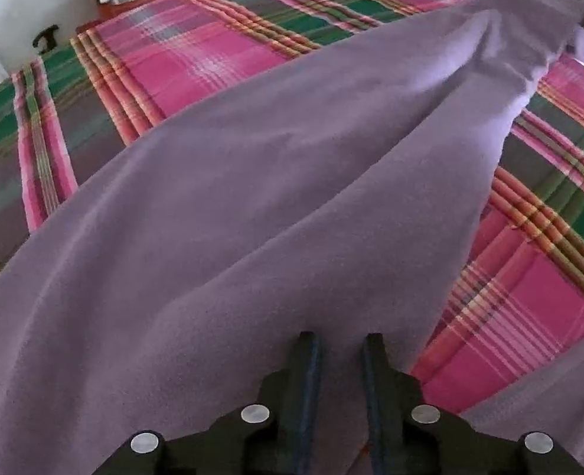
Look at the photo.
1. The spot at (153, 279) is less than 8 cm from camera, true? Reply YES or NO.
NO.
2. Guess how far the spot at (366, 52) is from the lens. I need it in centimetres. A rough figure will do. Number only.
22
3. The spot at (471, 442) and the spot at (128, 234): how much farther off is the second one? I need it in centimetres. A rough figure will do. Number only.
9
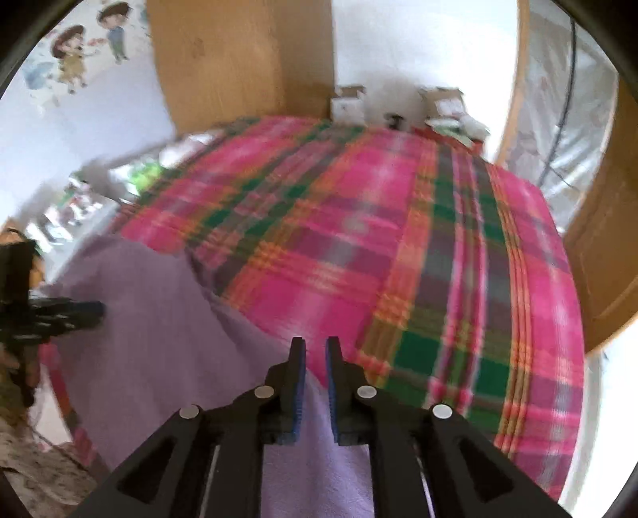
4. The spot at (202, 422) is less than 2.8 cm from camera, true? Reply YES or NO.
NO.
5. Guess how far the spot at (127, 197) is from the lens. I need it in centimetres. A rough figure will do. Number only.
66
6. The spot at (502, 293) and the spot at (347, 163): how much farther off is the second one? I need it in centimetres. A rough figure will do. Number only.
16
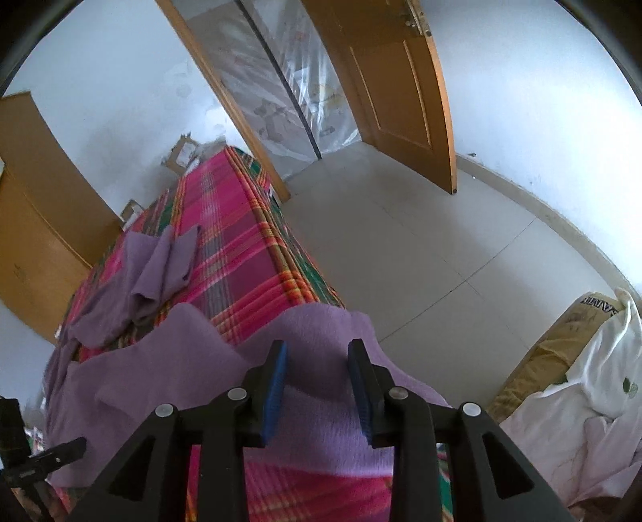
7. The spot at (159, 151) is less than 50 cm from camera, true? Reply YES or NO.
NO.
8. Guess how far the spot at (300, 163) is from the lens. I need it in centimetres. A rough figure will do. Number only.
179
9. The spot at (466, 288) and the spot at (357, 96): how much farther off is the second one? I need it in centimetres. A rough figure will do. Number only.
53
